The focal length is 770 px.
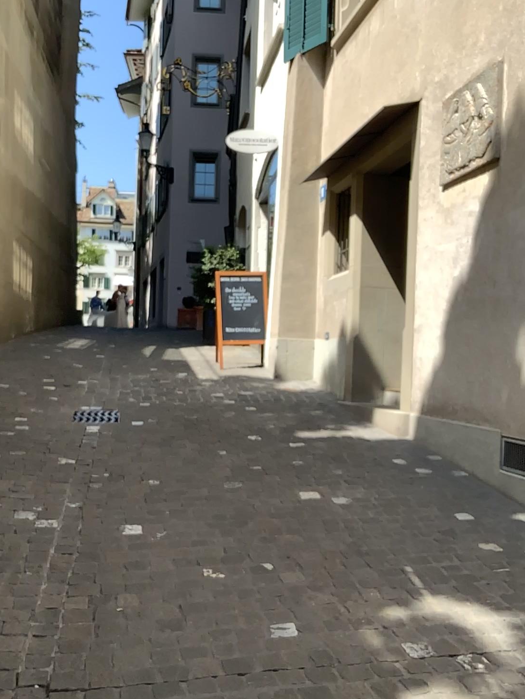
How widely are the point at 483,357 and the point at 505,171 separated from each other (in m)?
1.10

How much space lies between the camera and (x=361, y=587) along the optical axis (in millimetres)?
3067

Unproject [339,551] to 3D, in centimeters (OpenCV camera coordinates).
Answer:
(35, 90, 344)

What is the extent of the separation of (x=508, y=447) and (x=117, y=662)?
2755mm

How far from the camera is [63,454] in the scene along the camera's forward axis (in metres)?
4.84

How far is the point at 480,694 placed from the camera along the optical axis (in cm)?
232

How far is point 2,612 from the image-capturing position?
8.91ft

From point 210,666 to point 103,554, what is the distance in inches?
40.3

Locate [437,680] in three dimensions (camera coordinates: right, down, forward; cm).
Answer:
(54, 103, 240)

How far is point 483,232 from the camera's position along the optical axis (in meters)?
4.73

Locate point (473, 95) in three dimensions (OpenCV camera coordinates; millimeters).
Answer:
(1312, -1585, 4848)

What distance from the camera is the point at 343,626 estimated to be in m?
2.73

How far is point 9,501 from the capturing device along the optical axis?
389 centimetres

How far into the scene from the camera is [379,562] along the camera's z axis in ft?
10.9

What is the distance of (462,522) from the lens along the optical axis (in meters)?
3.83
